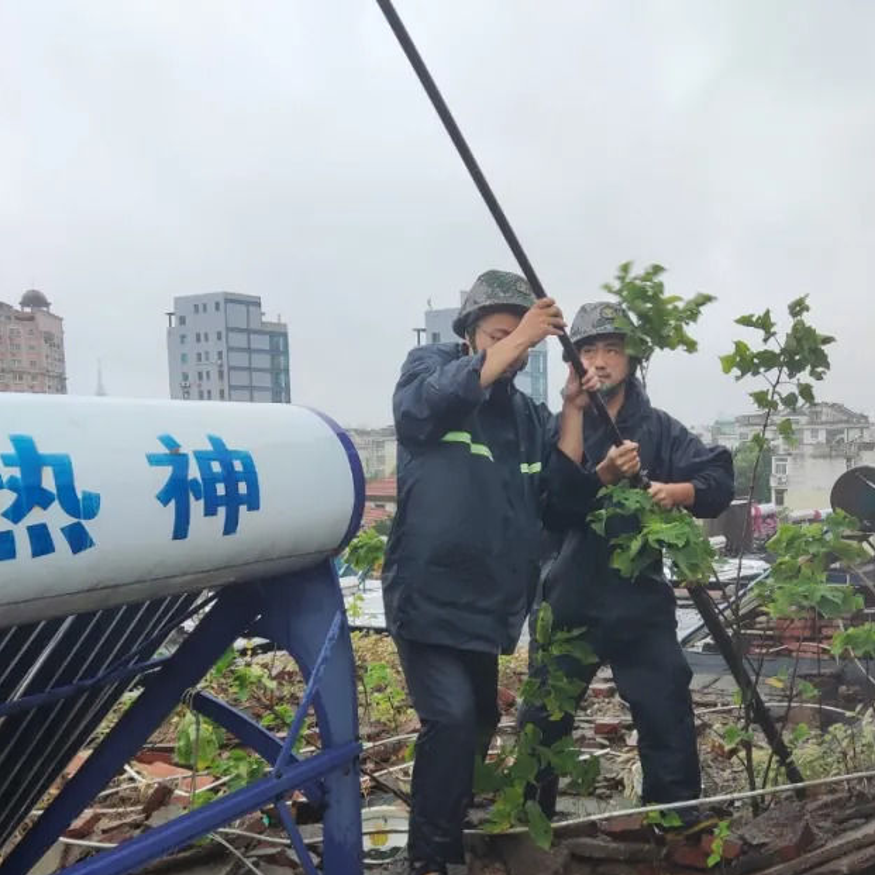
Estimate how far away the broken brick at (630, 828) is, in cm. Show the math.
Edge pixels: (599, 826), (654, 829)
Real size ≈ 20.0 cm
Apparent size = √((654 − 599)² + (829 − 826)²) = 55 px
Focal length ≈ 1000 px
Distance from the camera = focal length × real size / apparent size = 1000 × 20.0 / 55 = 363.6 cm
